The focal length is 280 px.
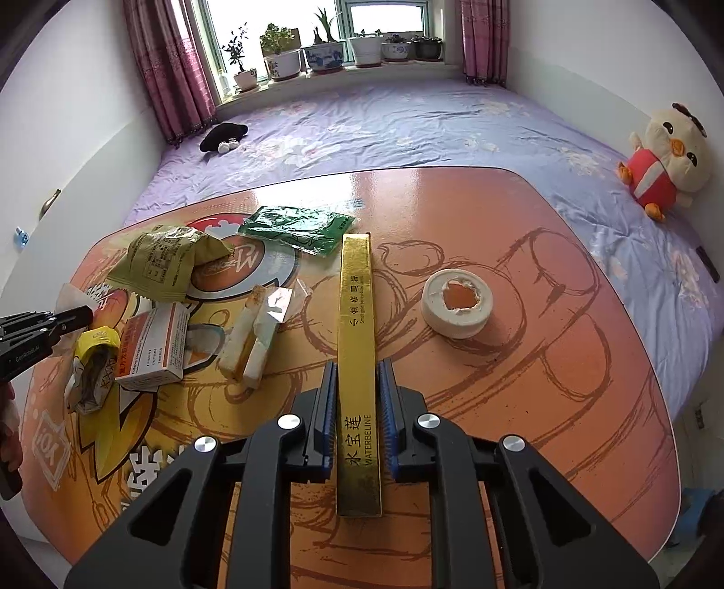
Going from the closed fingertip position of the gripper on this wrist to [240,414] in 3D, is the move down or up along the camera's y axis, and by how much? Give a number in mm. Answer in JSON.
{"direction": "down", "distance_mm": 22}

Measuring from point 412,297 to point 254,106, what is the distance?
65.26 inches

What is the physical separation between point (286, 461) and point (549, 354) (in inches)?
5.52

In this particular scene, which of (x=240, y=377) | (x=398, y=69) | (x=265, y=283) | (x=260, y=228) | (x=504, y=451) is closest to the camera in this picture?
(x=504, y=451)

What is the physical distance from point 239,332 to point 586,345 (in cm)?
19.5

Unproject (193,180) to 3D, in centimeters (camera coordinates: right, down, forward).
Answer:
(-65.3, -45.7, 87.2)

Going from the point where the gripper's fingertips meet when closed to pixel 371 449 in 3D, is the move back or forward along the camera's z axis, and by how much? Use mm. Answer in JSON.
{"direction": "back", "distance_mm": 34}

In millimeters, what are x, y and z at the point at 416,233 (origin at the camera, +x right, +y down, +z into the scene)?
(39, -47, 194)

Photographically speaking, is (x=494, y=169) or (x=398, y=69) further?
(x=398, y=69)

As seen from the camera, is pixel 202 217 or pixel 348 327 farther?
pixel 202 217

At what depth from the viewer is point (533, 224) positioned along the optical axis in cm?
19.6

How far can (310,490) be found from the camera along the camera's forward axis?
98 mm

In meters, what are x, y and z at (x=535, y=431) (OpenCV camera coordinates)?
(0.084, 0.064, 0.104)

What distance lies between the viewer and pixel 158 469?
0.099 m

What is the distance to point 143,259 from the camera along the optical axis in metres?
0.137

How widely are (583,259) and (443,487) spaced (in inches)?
8.34

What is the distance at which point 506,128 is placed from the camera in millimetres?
909

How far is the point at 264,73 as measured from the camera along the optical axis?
46.79 inches

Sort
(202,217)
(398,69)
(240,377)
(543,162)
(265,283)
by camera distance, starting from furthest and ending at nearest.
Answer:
(398,69), (543,162), (202,217), (265,283), (240,377)

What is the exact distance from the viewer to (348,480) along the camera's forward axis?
90 mm

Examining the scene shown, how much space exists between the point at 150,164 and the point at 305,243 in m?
1.365

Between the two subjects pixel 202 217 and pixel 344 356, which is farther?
pixel 202 217

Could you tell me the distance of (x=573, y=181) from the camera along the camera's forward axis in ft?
2.169

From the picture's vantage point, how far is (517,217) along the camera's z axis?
202mm

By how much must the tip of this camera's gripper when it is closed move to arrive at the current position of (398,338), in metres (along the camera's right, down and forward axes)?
(0.018, -0.016, 0.014)

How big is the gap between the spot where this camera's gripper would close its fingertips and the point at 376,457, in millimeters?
43

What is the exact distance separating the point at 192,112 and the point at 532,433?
1686 millimetres
